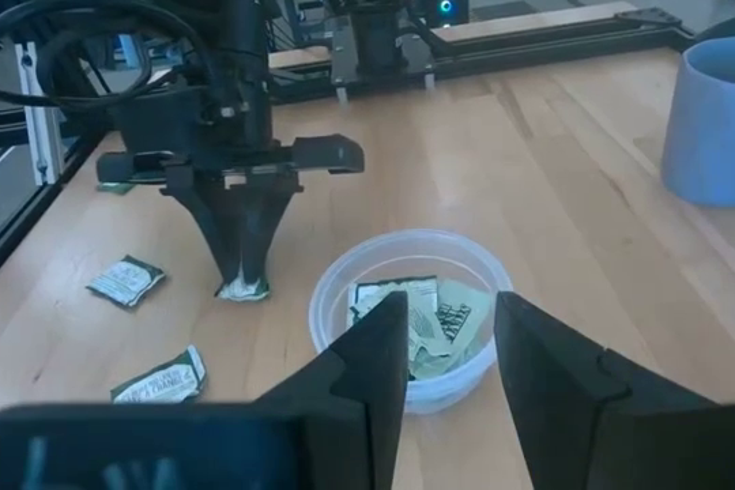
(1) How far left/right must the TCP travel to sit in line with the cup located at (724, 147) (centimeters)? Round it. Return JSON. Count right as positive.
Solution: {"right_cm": 20}
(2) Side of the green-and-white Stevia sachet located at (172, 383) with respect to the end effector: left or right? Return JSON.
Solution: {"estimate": "left"}
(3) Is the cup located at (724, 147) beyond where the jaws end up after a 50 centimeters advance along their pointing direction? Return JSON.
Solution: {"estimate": false}
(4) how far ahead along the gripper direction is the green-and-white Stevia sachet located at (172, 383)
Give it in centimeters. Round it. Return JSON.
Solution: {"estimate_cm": 12}
